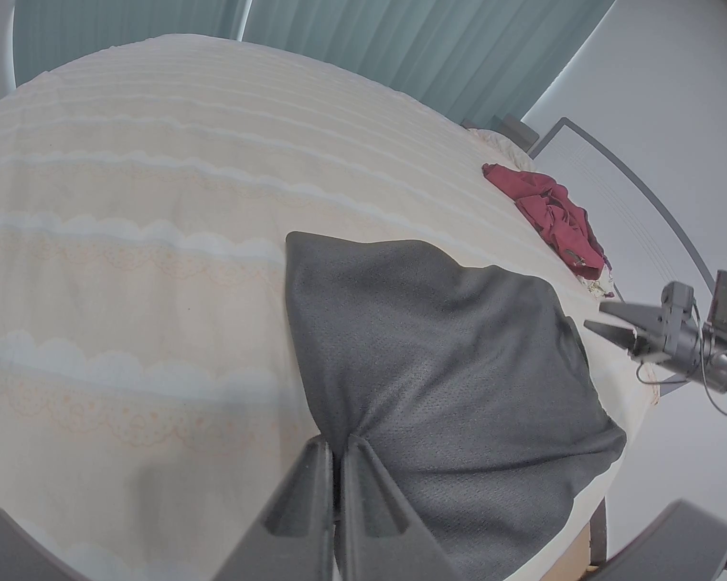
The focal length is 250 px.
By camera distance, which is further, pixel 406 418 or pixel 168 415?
pixel 406 418

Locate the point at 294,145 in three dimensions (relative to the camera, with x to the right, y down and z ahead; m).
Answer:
(-0.065, -0.145, 0.221)

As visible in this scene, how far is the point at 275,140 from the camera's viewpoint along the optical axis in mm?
214

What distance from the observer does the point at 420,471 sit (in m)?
0.091

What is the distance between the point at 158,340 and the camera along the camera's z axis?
0.080 metres

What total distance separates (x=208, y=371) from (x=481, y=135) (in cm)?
156.8

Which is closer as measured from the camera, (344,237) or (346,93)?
(344,237)

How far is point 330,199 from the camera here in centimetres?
19.0

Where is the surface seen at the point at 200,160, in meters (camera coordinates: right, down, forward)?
(-0.120, -0.102, 0.152)

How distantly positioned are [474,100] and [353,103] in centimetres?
147.7

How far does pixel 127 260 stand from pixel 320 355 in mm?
107

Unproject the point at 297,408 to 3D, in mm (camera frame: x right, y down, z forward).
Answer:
(-26, 49, 92)

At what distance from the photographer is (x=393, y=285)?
0.142 m

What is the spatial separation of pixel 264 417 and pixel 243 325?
0.138ft

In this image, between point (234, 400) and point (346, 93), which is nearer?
point (234, 400)

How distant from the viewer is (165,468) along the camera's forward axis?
0.056 metres

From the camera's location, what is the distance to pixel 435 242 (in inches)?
8.89

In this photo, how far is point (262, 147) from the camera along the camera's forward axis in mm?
196

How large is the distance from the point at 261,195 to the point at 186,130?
0.120 metres

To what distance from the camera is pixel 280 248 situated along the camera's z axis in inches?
5.43

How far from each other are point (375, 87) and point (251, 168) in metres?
0.908

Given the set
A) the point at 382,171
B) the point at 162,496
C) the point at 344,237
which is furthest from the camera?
the point at 382,171

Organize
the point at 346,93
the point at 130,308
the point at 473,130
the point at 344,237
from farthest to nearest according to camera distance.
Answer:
the point at 473,130 > the point at 346,93 > the point at 344,237 > the point at 130,308
